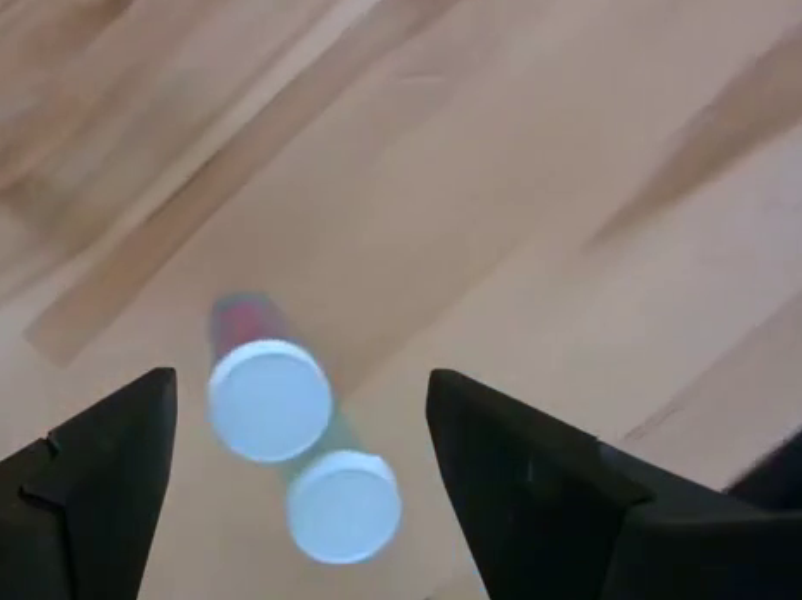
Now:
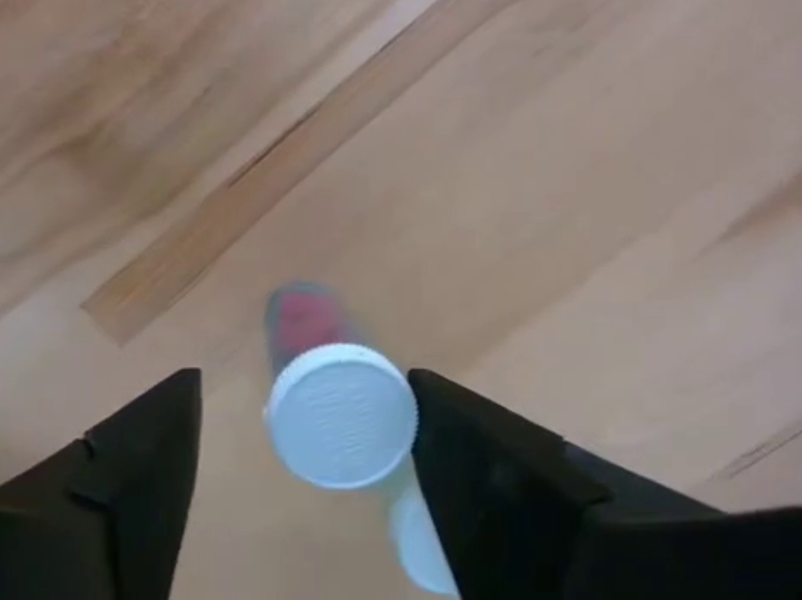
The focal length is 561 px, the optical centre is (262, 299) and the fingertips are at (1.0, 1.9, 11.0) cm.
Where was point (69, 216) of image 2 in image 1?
[9, 254]
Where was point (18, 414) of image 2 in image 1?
out of view
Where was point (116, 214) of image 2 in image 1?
[51, 250]
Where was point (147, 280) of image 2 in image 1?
[83, 306]
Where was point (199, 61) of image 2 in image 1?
[116, 115]
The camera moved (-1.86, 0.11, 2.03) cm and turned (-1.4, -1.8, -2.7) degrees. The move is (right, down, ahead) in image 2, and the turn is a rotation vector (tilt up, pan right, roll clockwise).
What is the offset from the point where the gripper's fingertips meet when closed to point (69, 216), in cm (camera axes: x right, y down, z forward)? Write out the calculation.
In image 1: (9, 254)
Lens distortion: small
With the camera's turn undone = (9, 254) rotated by (1.4, 1.8, 2.7) degrees = (32, 230)
Shift in x = 32 − 69 = -37 px
Pixels from centre = 32 − 262 = -230 px
Depth = (focal length × move right − pixels from centre × move ahead) / shift = (561 × (-1.86) − (-230) × 2.03) / (-37) = (-1043.46 − (-466.9)) / (-37) = -576.56 / (-37) = 15.6 cm
Right of the camera = (x − centre x) × depth / focal length = (69 − 262) × 15.6 / 561 = -5.4 cm
Down from the camera = (y − centre y) × depth / focal length = (216 − 299) × 15.6 / 561 = -2.3 cm
Offset = (right, down, depth) − fingertips = (-5.4, -2.3, 15.6) − (1.0, 1.9, 11.0) = (-6.4, -4.2, 4.6) cm
Would the fingertips close on that exact spot? no
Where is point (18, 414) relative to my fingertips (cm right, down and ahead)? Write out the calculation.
In image 1: out of view, so can't triangulate
Estimated depth ≈ 17.0 cm
Right of the camera = (x − centre x) × depth / focal length = (18 − 262) × 17.0 / 561 = -7.4 cm
Down from the camera = (y − centre y) × depth / focal length = (414 − 299) × 17.0 / 561 = 3.5 cm
Offset = (right, down, depth) − fingertips = (-7.4, 3.5, 17.0) − (1.0, 1.9, 11.0) = (-8.4, 1.6, 6.0) cm
Would the fingertips close on that exact spot? no
